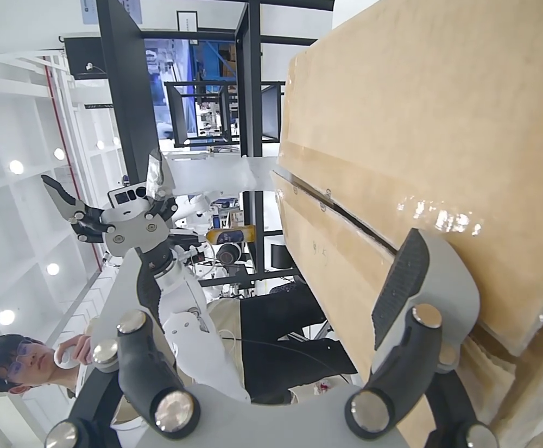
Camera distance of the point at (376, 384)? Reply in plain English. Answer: The depth of the point at (376, 384) is 66 millimeters.
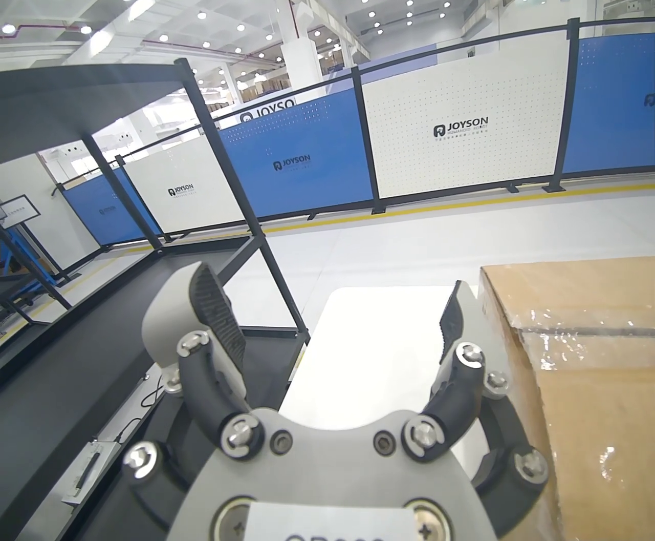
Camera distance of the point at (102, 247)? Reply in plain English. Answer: The depth of the point at (102, 247) is 3102 millimeters.
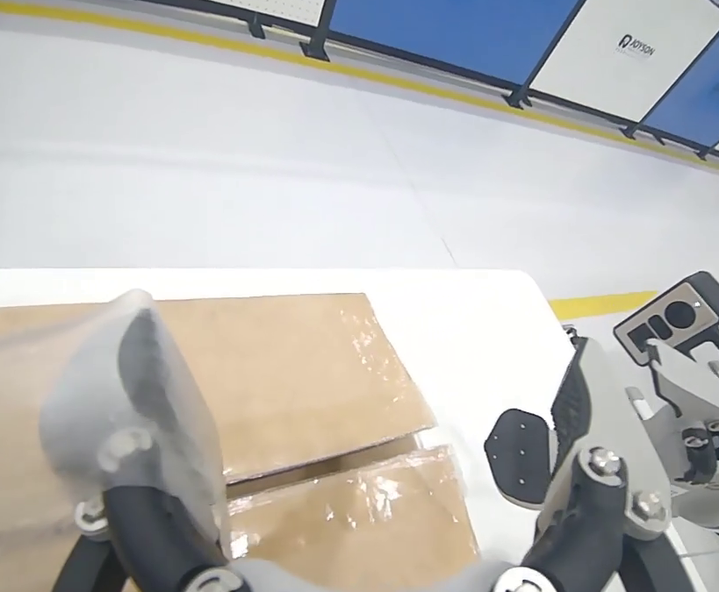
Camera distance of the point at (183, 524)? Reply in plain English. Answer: The depth of the point at (183, 524) is 72 millimeters.
